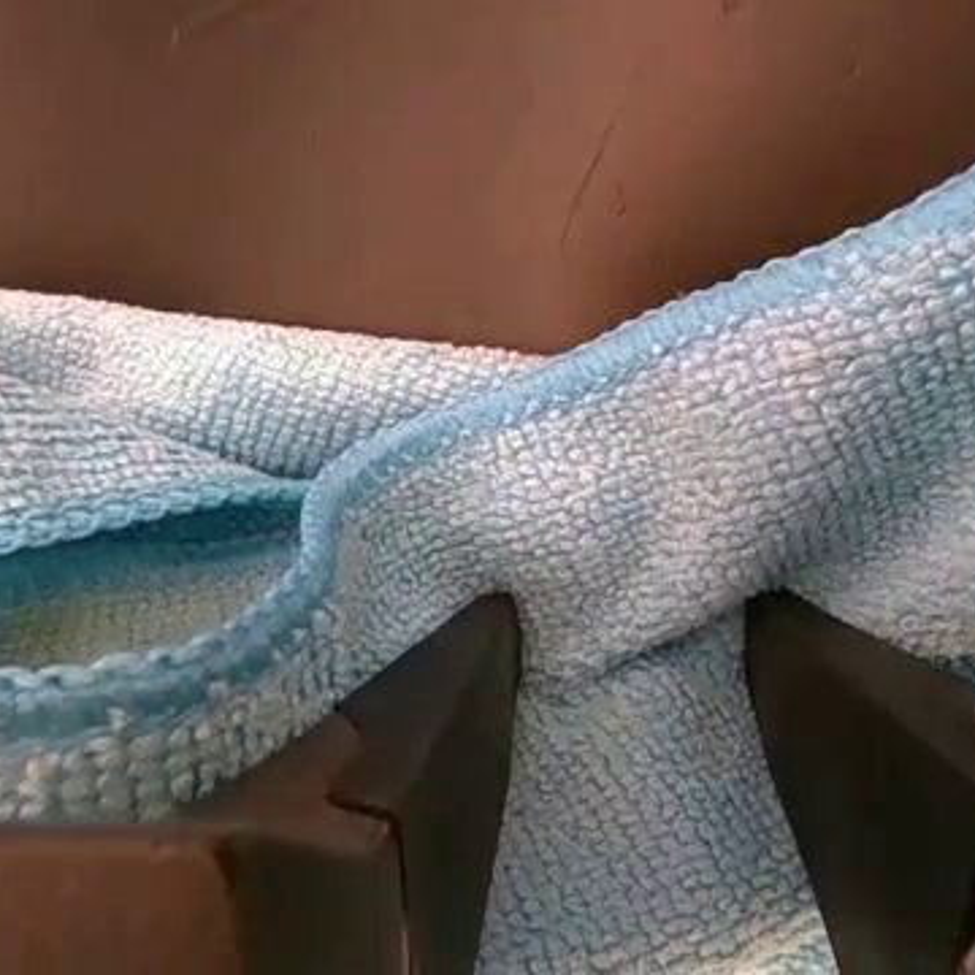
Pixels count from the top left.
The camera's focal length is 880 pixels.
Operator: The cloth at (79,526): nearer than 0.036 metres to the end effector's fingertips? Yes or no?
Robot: no
